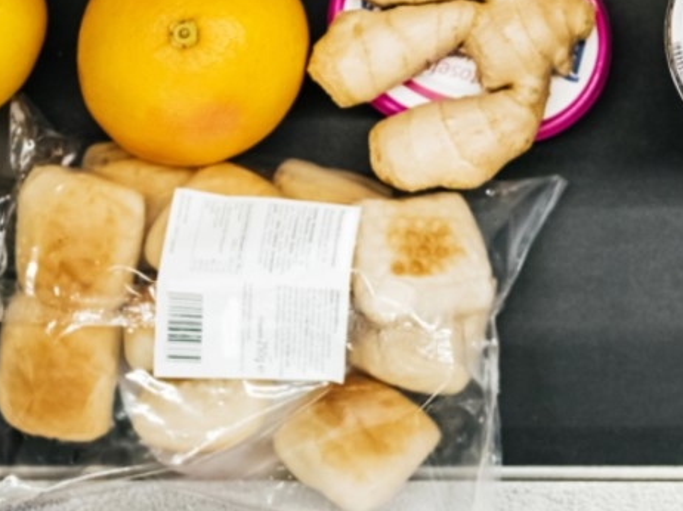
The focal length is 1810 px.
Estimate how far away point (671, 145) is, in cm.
84.0
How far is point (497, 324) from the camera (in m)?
0.833
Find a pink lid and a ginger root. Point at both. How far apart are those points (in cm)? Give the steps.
Pink lid: at (466, 76), depth ≈ 83.8 cm
Ginger root: at (444, 18), depth ≈ 81.1 cm
Gap in the image plane ≈ 2.9 cm
Depth gap = 83.8 - 81.1 = 2.7 cm
Distance = √(gap in the image plane² + depth gap²) = √(2.9² + 2.7²) = 4.0 cm
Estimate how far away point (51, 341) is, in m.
0.797
